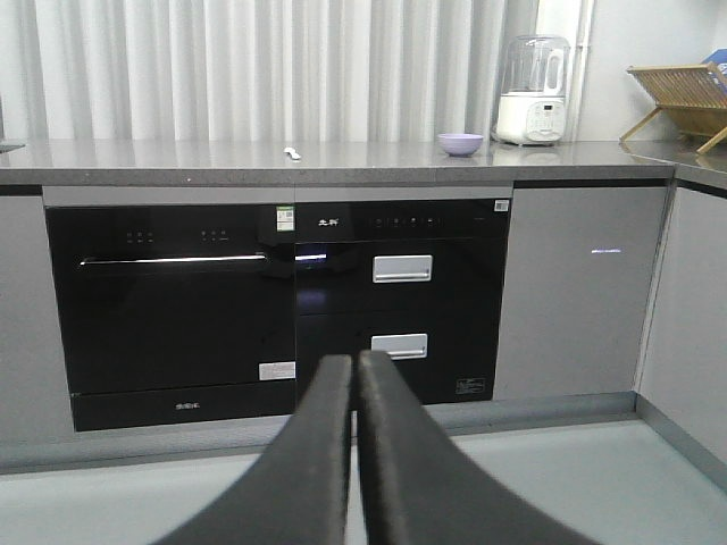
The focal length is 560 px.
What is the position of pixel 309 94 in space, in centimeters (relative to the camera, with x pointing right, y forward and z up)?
(-14.8, 198.5, 54.3)

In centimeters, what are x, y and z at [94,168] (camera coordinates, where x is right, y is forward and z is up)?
(-59.2, 130.6, 18.5)

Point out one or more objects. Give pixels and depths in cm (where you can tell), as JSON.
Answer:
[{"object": "grey countertop", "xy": [170, 159]}, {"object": "wooden dish rack", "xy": [685, 100], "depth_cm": 192.2}, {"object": "pale spoon", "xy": [291, 152]}, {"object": "small lilac bowl", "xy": [461, 142], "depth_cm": 158.5}, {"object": "white blender", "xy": [532, 91], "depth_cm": 192.8}]

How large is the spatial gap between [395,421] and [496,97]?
2093 millimetres

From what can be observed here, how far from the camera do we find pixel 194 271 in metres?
1.412

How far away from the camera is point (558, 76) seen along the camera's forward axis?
6.209 ft

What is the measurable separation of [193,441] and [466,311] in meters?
0.841

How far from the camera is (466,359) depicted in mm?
1630

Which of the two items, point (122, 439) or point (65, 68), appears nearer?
point (122, 439)

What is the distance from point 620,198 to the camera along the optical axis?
1542mm

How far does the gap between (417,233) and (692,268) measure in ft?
2.404

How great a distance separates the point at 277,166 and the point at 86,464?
3.160 feet

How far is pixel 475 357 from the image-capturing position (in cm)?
163.2

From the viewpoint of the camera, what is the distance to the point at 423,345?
1595 mm

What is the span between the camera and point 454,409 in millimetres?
1679

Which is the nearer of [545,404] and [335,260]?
[335,260]

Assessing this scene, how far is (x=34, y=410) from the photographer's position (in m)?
1.451

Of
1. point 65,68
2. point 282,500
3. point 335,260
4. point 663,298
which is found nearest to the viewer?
point 282,500
